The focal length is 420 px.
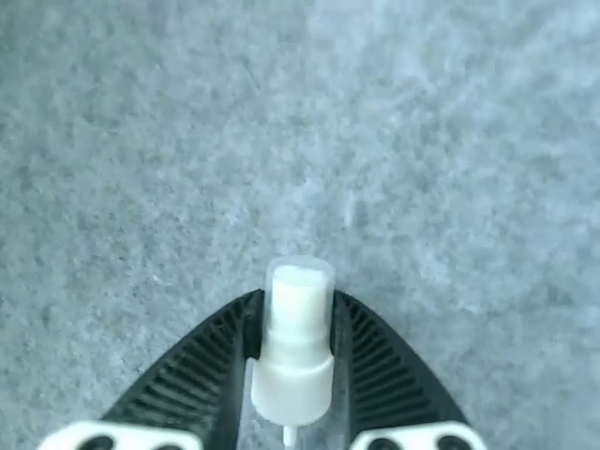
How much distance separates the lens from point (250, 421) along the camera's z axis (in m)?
0.148

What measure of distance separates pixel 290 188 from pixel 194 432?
72mm

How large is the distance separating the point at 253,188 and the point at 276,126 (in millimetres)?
20

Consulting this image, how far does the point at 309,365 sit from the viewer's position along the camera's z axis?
114 mm

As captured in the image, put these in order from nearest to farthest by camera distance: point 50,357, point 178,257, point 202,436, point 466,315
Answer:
1. point 202,436
2. point 466,315
3. point 178,257
4. point 50,357

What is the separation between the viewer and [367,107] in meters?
0.114

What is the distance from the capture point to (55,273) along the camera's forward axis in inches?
6.65

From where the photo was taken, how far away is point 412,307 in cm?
12.0

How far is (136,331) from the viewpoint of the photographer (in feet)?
0.521

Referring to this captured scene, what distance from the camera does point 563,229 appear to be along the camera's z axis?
10.3 cm

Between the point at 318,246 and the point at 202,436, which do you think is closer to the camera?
the point at 202,436

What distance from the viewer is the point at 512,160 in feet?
0.342

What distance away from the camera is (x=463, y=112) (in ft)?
0.348

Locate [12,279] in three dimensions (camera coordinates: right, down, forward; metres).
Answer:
(-0.126, 0.023, 0.179)

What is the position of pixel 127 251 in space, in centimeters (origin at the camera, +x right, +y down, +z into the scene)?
(-6.6, 0.9, 15.3)

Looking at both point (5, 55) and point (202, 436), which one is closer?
point (202, 436)

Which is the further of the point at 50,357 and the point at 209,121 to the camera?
the point at 50,357

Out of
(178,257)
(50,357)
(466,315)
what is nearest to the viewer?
(466,315)

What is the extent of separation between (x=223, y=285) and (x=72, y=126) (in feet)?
0.262

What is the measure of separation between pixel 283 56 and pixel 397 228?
5.8cm

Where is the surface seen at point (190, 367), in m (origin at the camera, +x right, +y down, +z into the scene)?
(-0.026, 0.030, 0.090)

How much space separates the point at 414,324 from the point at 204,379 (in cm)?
6.1

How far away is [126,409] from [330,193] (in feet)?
0.240
